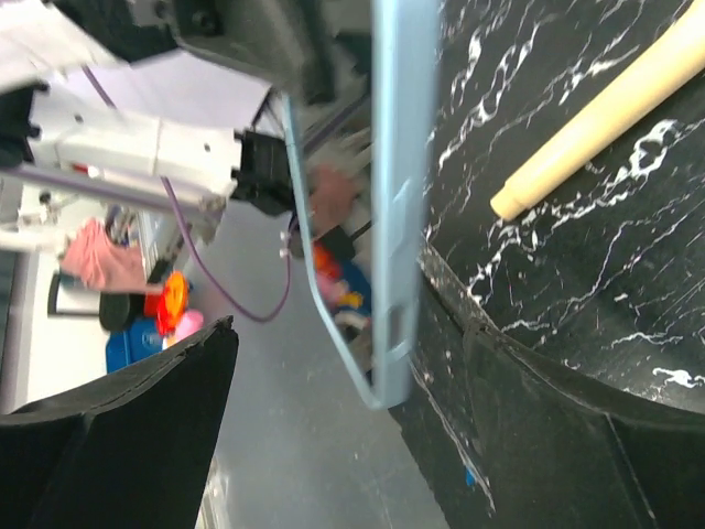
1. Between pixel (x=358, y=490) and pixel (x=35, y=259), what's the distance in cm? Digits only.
265
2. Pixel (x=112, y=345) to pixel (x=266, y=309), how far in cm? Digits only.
192
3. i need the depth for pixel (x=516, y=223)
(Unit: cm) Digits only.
38
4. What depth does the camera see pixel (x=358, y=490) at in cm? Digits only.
47
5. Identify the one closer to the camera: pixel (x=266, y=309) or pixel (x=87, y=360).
pixel (x=266, y=309)
